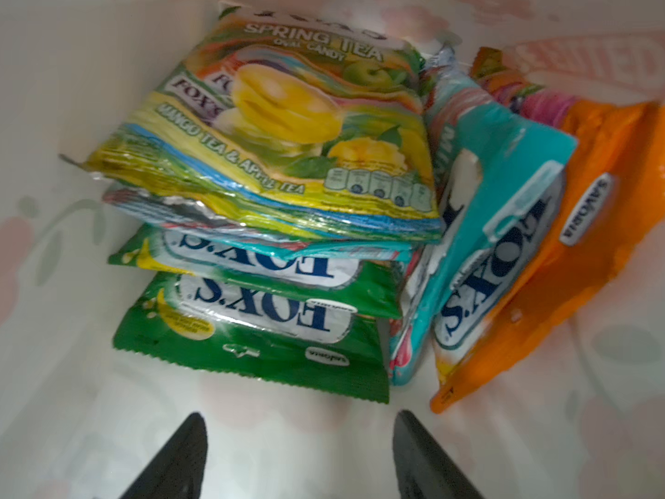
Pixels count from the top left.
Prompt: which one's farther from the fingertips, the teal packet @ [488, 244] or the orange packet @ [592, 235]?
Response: orange packet

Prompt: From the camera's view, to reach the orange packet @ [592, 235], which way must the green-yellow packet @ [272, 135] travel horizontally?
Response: right

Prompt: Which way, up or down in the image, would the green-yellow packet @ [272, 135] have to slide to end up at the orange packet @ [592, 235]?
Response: down

